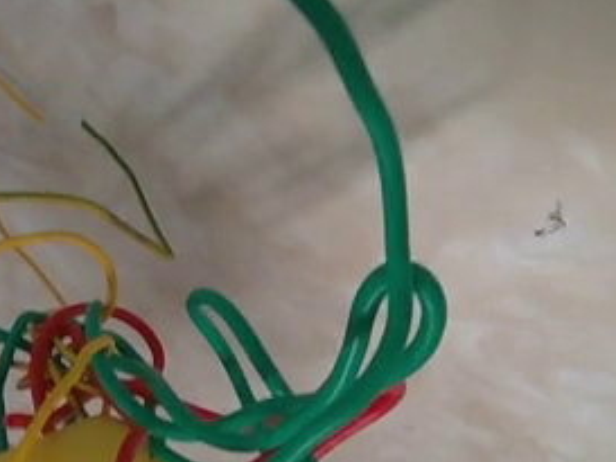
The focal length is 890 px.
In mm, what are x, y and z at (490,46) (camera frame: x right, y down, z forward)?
(29, -29, 144)

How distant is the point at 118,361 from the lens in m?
0.164

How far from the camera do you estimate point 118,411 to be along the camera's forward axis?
0.169 meters

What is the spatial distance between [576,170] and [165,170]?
11.1 cm

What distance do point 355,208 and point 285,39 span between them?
39 millimetres

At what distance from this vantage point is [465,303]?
0.607ft

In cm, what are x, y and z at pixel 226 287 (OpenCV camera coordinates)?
(-2.2, 1.5, 24.2)

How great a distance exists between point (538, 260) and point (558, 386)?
3.3 cm

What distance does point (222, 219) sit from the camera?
0.731 ft

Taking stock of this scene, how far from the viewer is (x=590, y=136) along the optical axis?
0.142 m

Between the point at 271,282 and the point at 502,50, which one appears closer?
the point at 502,50

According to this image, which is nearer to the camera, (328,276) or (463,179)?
(463,179)

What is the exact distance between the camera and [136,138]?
0.736ft

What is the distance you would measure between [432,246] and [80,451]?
79 millimetres

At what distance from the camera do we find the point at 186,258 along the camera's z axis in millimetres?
247

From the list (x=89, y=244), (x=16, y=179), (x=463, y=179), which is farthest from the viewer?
(x=16, y=179)

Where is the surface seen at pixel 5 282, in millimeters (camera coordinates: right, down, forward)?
(-121, 21, 349)

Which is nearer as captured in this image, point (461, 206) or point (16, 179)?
point (461, 206)

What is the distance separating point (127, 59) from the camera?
0.205 meters

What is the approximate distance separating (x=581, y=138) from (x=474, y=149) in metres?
0.020

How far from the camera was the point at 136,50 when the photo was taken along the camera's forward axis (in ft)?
0.661

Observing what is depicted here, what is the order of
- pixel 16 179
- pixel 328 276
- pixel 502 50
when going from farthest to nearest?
1. pixel 16 179
2. pixel 328 276
3. pixel 502 50

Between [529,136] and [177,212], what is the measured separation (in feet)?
0.363
